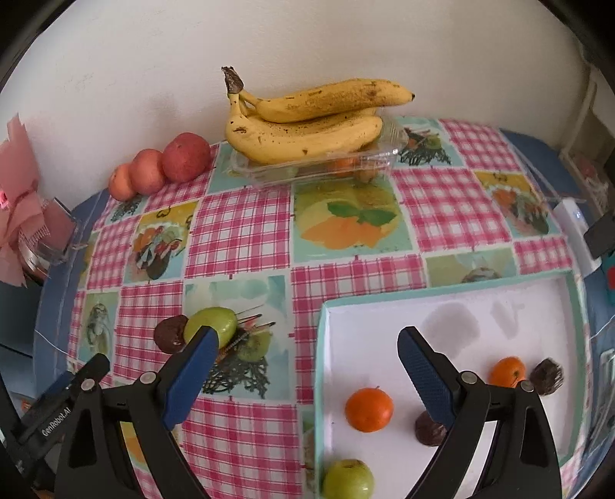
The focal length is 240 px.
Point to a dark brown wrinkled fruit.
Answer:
(548, 375)

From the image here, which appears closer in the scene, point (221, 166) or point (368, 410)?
point (368, 410)

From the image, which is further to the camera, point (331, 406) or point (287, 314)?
point (287, 314)

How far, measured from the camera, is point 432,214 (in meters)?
0.20

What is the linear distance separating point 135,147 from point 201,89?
17.6 centimetres

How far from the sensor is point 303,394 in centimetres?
16.4

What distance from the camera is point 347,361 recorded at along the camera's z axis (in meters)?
0.17

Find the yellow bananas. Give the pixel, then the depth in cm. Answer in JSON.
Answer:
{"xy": [306, 114], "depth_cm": 20.3}

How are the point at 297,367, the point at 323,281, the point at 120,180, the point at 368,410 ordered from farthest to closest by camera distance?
the point at 120,180 > the point at 323,281 > the point at 297,367 > the point at 368,410

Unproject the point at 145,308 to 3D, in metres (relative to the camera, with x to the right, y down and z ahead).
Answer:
(-0.182, 0.051, 0.219)

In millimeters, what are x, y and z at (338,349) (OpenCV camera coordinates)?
(24, 66, 172)

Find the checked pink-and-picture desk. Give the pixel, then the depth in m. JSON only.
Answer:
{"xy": [246, 229], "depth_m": 0.232}

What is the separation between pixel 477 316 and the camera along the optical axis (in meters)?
0.16

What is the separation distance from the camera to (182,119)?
0.923 ft

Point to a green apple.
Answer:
(348,479)

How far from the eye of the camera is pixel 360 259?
0.20m

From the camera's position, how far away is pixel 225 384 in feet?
0.58

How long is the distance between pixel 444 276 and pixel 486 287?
4.0 centimetres

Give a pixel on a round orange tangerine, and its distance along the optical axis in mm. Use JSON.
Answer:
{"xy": [368, 409], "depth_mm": 127}

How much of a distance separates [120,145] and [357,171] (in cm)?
41.9

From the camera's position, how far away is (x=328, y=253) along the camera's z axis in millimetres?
205
